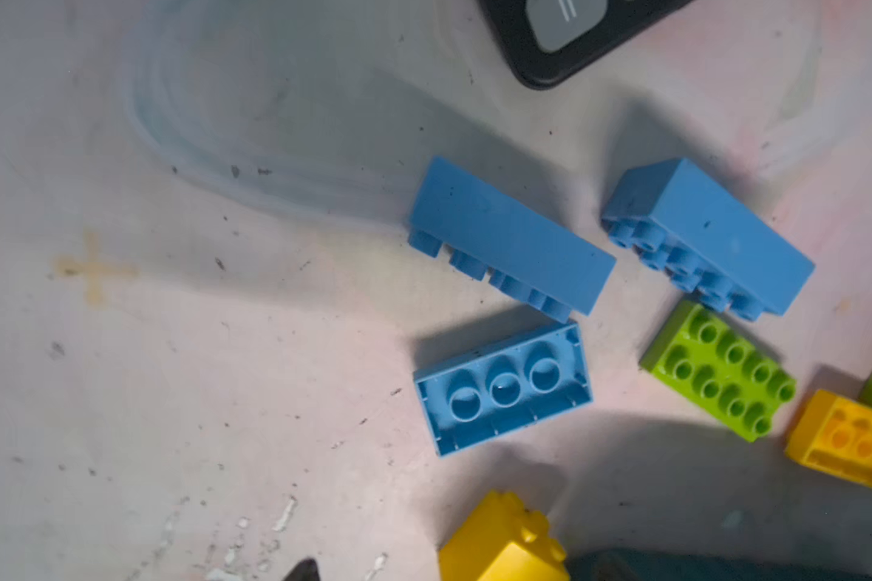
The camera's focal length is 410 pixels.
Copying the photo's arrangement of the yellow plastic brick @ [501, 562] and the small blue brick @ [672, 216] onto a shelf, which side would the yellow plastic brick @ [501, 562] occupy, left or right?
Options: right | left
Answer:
left
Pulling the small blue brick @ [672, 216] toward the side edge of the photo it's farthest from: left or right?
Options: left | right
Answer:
left
